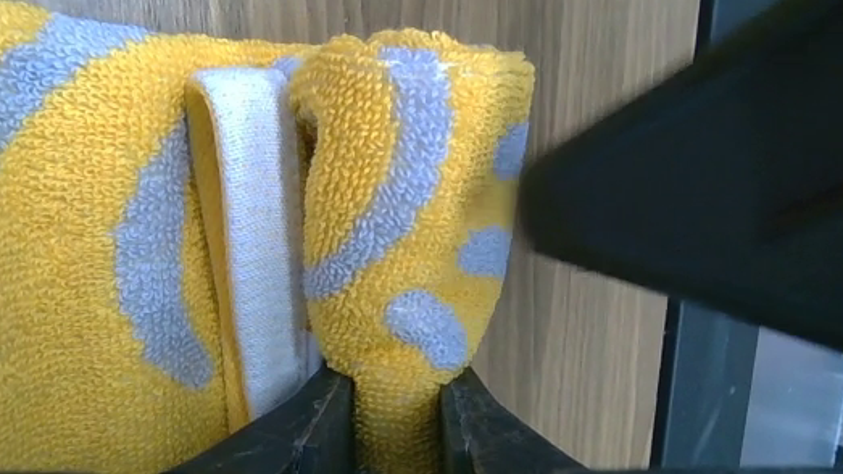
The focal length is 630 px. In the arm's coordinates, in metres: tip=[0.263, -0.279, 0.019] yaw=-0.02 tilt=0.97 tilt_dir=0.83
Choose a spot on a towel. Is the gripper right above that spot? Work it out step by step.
Towel: at (137, 210)
Spot straight below the gripper: (368, 352)
Offset right in the picture ≈ -0.054 m
Offset up in the picture ≈ 0.039 m
Picture right, in the arm's axes = (cos(yaw), sin(yaw)) = (cos(-0.02), sin(-0.02)) = (1.000, -0.020)
Picture up, in the arm's axes = (-sin(yaw), cos(yaw)) = (0.020, 1.000)
Move = offset right × picture right + offset up × picture up = -0.054 × (1.000, -0.020) + 0.039 × (0.020, 1.000) = (-0.053, 0.040) m
Target = tip + move = (0.263, -0.279) + (-0.053, 0.040) = (0.210, -0.239) m
Length of the move = √((-0.053)² + 0.040²) = 0.066 m
Lined up (within 0.02 m)? 0.066 ≥ 0.02, so no
